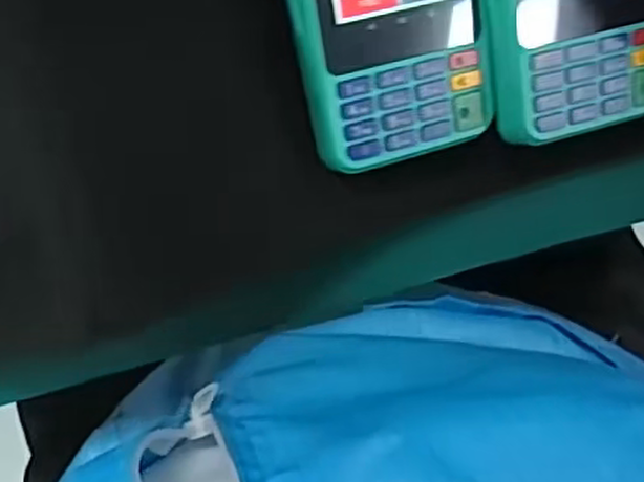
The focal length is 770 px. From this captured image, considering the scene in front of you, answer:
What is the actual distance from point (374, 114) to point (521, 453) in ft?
0.45

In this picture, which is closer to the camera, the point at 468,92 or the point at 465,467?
the point at 465,467

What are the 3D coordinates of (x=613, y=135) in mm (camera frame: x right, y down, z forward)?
(127, -47, 341)

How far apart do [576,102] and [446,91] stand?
5.2cm

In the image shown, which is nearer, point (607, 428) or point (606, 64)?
point (607, 428)

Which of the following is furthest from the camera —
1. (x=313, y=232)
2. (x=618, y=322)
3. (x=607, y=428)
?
(x=618, y=322)

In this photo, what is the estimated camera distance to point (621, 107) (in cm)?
31.7

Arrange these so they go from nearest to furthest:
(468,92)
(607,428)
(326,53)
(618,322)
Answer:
(607,428) → (326,53) → (468,92) → (618,322)

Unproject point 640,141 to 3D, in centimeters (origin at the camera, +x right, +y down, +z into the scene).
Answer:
(13.9, -4.4, 34.3)

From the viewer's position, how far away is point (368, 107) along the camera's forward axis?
29.2 centimetres

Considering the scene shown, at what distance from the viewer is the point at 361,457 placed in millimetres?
223

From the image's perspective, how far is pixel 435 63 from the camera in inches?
11.69

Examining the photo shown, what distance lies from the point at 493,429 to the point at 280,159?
15.0cm

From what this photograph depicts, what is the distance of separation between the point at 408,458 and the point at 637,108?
0.611ft

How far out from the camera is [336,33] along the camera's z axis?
27.8 centimetres

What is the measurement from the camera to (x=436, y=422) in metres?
0.23

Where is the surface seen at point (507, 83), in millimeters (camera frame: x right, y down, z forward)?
(73, -63, 304)

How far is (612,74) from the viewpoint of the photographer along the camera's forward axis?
1.018ft

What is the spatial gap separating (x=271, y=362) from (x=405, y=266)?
84 mm

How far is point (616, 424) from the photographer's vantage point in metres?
0.21

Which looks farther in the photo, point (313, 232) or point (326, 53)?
point (313, 232)

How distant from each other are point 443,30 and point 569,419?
152mm

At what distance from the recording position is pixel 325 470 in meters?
0.22
